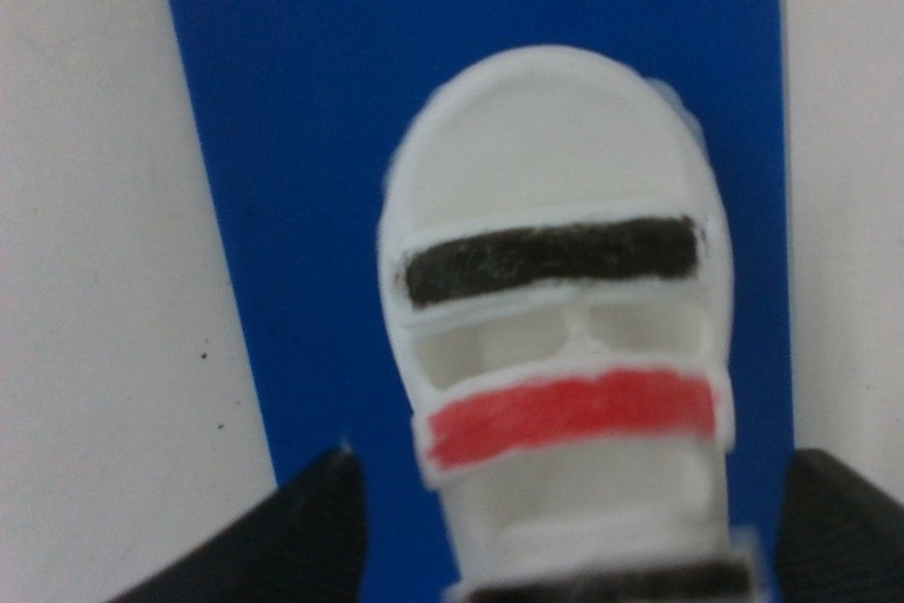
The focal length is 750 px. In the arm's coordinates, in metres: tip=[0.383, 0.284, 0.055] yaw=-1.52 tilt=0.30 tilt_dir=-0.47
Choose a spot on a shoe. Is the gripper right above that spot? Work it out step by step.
Shoe: pixel (561, 362)
Where the gripper would land: (571, 509)
Error right in the image ≈ -0.007 m
Error up in the image ≈ 0.027 m
Image right, in the arm's axes = (cos(yaw), sin(yaw)) = (cos(-1.52), sin(-1.52)) = (0.051, -0.999)
Image up, in the arm's axes = (-sin(yaw), cos(yaw)) = (0.999, 0.051)
Move = error right · image right + error up · image up = -0.007 · (0.051, -0.999) + 0.027 · (0.999, 0.051) = (0.027, 0.008) m
Goal = tip + move = (0.383, 0.284) + (0.027, 0.008) = (0.410, 0.292) m
Distance to move = √(0.027² + 0.008²) = 0.028 m
Lined up (within 0.02 m)? 0.028 ≥ 0.02, so no
